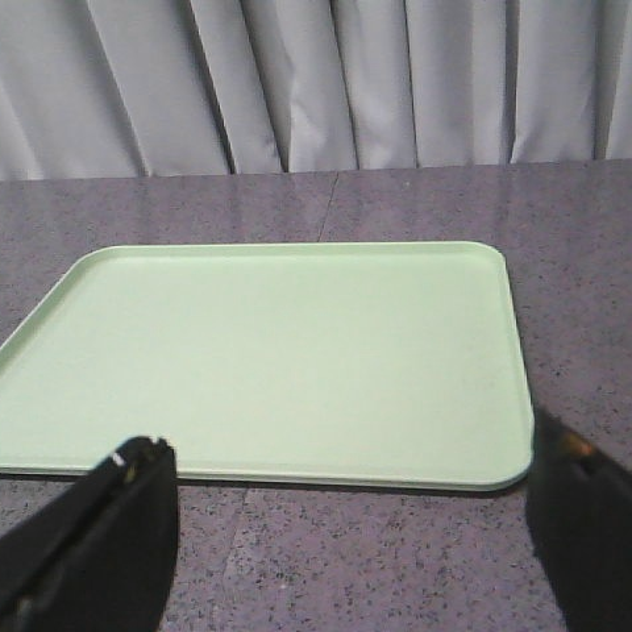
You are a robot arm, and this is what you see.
Query: The tray near (292, 362), left or right of the fingertips, and how much (centimetres)?
Result: Left 3.4 centimetres
Query: What's the forward offset of the tray near (292, 362) from the fingertips along the tool axis (centimetres)?
Result: ~31.1 centimetres
